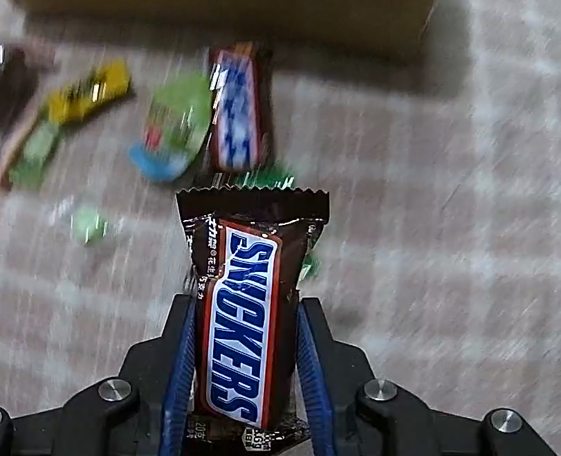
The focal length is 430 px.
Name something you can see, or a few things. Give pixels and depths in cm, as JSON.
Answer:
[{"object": "yellow packet", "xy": [90, 93], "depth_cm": 20.1}, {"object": "small green candy", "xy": [88, 226], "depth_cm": 19.0}, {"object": "dark fruit packet", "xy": [1, 89], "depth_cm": 19.4}, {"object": "round green packet", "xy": [173, 127], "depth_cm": 18.2}]

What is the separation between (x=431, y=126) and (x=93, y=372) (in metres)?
0.203

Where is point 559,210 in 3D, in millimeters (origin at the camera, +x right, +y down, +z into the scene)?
(148, -6, 190)

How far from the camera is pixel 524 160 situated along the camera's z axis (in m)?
0.196

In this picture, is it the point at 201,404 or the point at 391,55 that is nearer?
the point at 201,404

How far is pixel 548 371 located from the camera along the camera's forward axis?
17.1 centimetres

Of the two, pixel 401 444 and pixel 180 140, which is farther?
pixel 180 140

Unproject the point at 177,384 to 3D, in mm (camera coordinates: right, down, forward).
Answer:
(-21, 33, 84)

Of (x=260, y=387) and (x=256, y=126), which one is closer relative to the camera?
(x=260, y=387)

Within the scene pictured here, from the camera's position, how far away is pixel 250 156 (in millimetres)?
183

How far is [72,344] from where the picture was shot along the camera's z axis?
181 mm

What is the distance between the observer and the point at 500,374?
0.173 m

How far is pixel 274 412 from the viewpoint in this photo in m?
0.107

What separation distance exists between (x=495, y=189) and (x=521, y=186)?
0.016m

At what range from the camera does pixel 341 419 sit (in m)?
0.075

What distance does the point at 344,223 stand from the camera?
0.192m

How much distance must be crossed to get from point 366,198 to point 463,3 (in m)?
0.144
